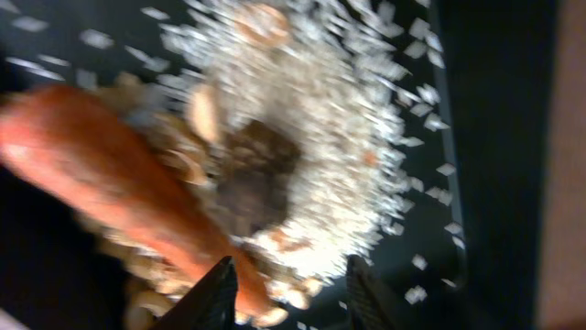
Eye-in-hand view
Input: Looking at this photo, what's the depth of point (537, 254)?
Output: 12 cm
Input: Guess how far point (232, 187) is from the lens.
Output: 10 cm
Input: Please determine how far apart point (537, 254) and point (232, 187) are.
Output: 13 cm
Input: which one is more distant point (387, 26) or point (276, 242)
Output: Point (276, 242)
